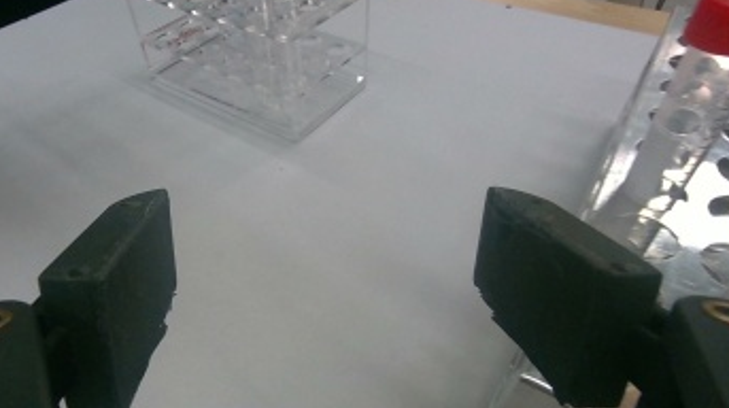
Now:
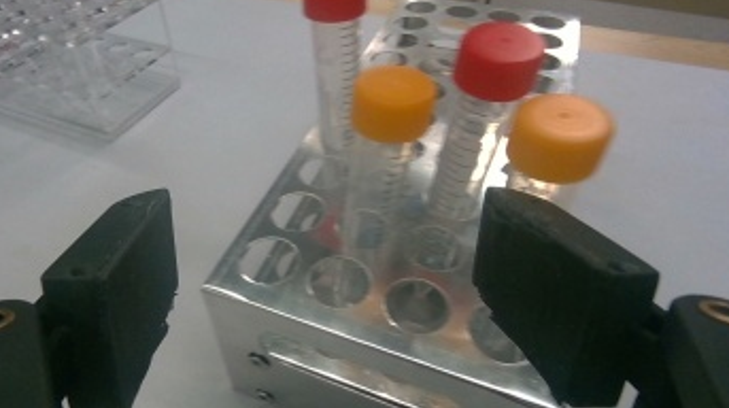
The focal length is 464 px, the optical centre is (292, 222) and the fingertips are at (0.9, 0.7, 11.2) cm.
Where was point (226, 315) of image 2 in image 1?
out of view
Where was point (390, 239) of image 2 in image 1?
out of view
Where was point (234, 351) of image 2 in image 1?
out of view
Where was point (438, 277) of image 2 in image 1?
out of view
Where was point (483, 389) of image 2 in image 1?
out of view
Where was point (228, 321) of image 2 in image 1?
out of view
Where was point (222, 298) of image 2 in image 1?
[540, 391]
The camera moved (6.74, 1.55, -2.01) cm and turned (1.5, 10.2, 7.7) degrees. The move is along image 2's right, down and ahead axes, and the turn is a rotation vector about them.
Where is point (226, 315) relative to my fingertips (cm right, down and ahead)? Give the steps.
Same point in image 1: out of view, so can't triangulate
Depth ≈ 15.0 cm
Right of the camera = (x - centre x) * depth / focal length = (226 - 292) * 15.0 / 464 = -2.1 cm
Down from the camera = (y - centre y) * depth / focal length = (315 - 222) * 15.0 / 464 = 3.0 cm
From the fingertips = (right, down, depth) - fingertips = (-2.1, 3.0, 15.0) - (0.9, 0.7, 11.2) = (-3.0, 2.3, 3.8) cm
Is that point where the fingertips would close? no
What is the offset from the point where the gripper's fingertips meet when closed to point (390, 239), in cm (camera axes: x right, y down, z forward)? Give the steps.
Same point in image 1: out of view, so can't triangulate
Depth ≈ 15.1 cm
Right of the camera = (x - centre x) * depth / focal length = (390 - 292) * 15.1 / 464 = 3.2 cm
Down from the camera = (y - centre y) * depth / focal length = (239 - 222) * 15.1 / 464 = 0.6 cm
From the fingertips = (right, down, depth) - fingertips = (3.2, 0.6, 15.1) - (0.9, 0.7, 11.2) = (2.3, -0.1, 3.9) cm
Is that point where the fingertips would close? no
